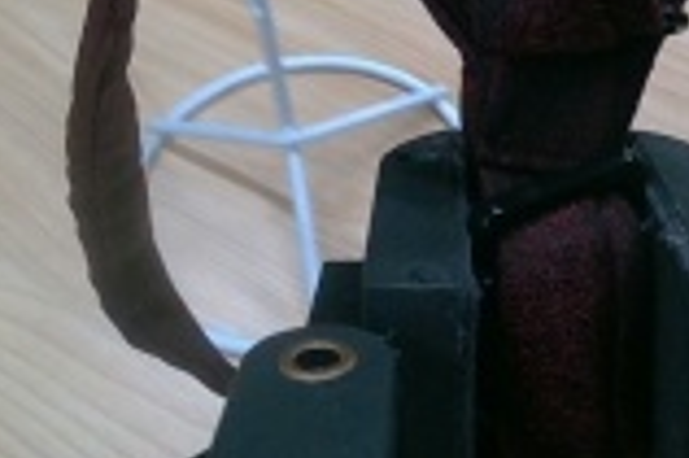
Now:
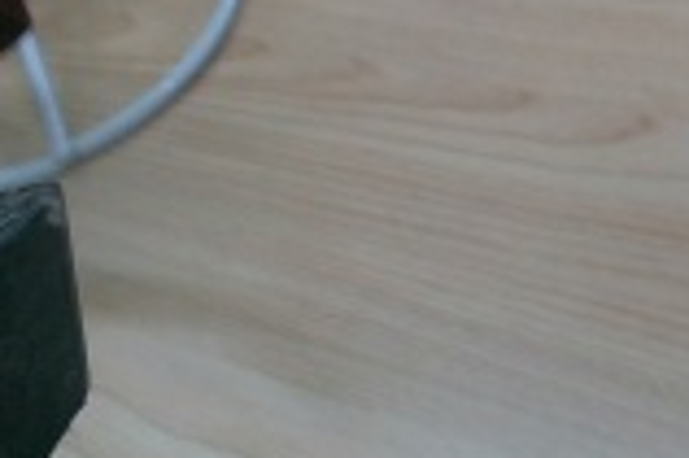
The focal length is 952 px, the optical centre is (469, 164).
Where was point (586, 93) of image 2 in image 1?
out of view
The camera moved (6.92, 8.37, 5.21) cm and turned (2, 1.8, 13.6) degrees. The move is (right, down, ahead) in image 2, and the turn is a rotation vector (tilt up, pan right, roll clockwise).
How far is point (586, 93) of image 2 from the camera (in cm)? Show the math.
Match in image 1: out of view, so can't triangulate
Depth ≈ 25.1 cm
